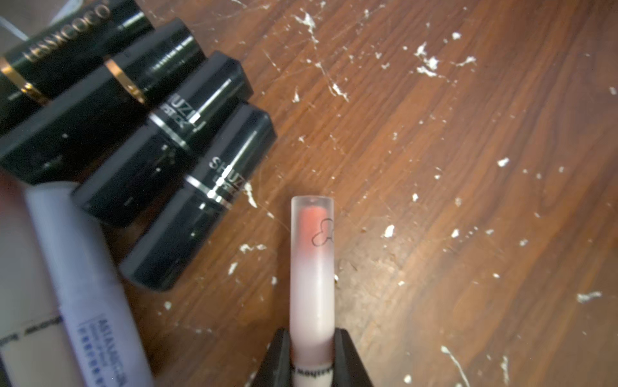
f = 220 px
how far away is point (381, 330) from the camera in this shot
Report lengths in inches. I'd say 4.2 inches.
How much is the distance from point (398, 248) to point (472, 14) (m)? The distance is about 0.140 meters.
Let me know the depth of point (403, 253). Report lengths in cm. 11.2 centimeters or so.
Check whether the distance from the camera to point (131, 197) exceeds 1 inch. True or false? True
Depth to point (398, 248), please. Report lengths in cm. 11.2 centimeters, roughly.
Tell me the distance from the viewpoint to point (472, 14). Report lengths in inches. I'd say 5.2 inches.
